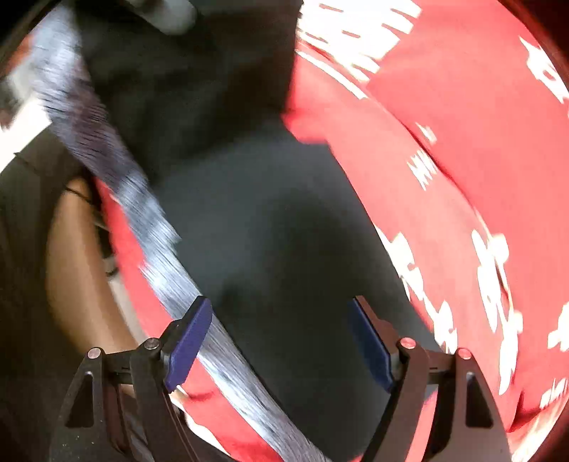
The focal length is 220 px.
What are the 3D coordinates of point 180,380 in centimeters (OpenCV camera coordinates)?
(-3.9, 5.5, 6.7)

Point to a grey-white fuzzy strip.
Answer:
[167,255]

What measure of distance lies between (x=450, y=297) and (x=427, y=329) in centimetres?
6.5

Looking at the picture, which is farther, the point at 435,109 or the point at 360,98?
the point at 360,98

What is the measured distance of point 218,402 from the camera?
145 millimetres

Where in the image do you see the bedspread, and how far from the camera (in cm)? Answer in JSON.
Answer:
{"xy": [444, 142], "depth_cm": 27.9}

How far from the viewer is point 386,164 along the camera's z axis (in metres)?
0.261

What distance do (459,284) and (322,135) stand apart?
27.7 cm

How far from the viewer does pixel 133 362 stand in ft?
0.186

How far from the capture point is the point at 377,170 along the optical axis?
0.247 metres

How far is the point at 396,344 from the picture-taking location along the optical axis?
0.232 feet

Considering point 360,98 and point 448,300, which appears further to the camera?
point 360,98

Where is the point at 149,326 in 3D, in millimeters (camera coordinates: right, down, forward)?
(-121, 80, 167)

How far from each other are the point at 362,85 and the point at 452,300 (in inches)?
17.99

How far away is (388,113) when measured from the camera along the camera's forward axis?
1.123 feet

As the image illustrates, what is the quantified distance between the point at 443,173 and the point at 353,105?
0.217 metres

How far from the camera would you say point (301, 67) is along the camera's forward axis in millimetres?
328

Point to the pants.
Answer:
[270,248]

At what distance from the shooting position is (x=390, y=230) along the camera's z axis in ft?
0.696

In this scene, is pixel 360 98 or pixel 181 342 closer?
pixel 181 342
